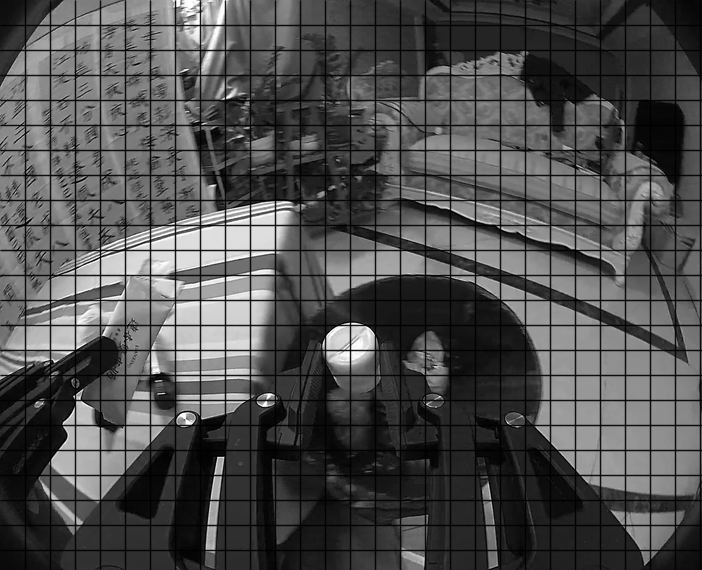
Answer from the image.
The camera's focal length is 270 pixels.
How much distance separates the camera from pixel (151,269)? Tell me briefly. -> I'd say 26.8 cm.
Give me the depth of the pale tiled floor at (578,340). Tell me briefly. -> Estimated at 79.8 cm.
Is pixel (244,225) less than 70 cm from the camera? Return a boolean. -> True
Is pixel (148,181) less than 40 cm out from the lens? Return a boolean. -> False
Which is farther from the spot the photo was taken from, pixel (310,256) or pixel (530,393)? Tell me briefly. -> Pixel (310,256) is deeper.
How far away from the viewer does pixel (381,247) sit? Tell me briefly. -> The camera is 140.4 cm from pixel (381,247).
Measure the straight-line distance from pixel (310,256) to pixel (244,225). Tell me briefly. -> My estimate is 13.6 cm.
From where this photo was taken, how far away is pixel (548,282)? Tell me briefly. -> That's 106.7 cm.
